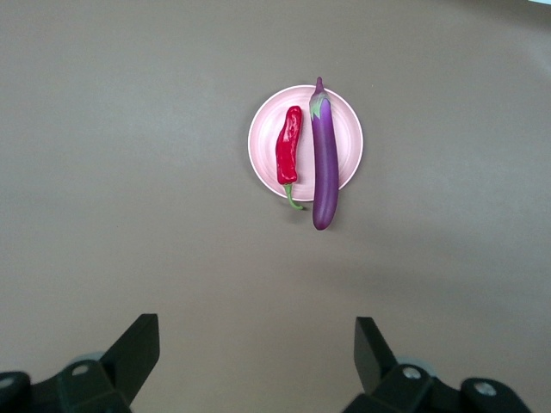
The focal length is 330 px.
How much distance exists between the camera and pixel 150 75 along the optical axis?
1.959 ft

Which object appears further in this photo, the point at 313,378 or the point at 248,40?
the point at 313,378

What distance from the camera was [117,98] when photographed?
60.3cm

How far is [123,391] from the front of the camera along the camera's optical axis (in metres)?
0.12

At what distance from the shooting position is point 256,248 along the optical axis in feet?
2.05

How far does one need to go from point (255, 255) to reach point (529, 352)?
1.818 ft

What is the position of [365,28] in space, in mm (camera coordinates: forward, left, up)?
(579, -153, 318)

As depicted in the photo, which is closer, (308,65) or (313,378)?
(308,65)

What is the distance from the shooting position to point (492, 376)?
0.64 metres

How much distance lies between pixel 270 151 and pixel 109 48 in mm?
343

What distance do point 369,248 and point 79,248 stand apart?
0.55 m

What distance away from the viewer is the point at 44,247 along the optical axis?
636 mm

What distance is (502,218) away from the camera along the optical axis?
1.993 feet

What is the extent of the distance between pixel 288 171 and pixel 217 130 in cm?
15.6

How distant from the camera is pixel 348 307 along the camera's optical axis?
0.63 meters

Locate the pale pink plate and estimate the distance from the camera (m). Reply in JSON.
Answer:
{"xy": [263, 142], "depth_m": 0.597}

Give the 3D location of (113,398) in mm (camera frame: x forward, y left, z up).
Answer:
(84, 42, -48)

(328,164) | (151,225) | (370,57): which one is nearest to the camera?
(328,164)
